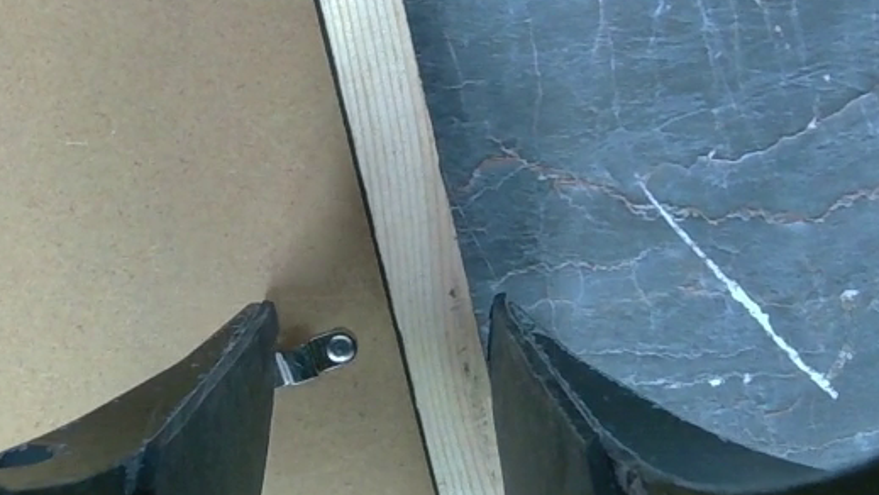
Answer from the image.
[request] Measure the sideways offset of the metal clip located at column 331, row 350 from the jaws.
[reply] 0.4 in left.
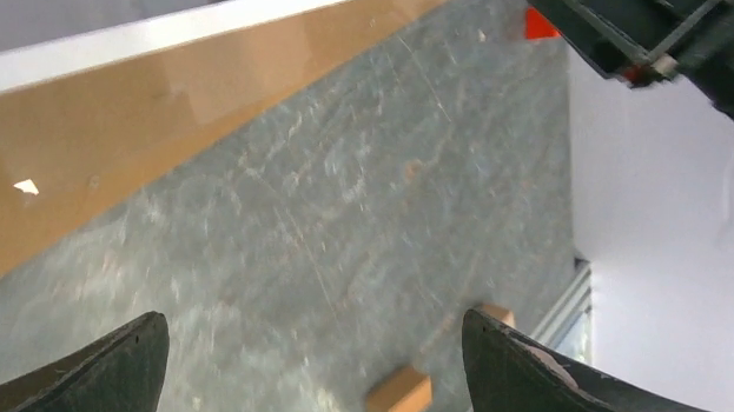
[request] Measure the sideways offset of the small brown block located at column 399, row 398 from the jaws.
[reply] 2.5 in right.
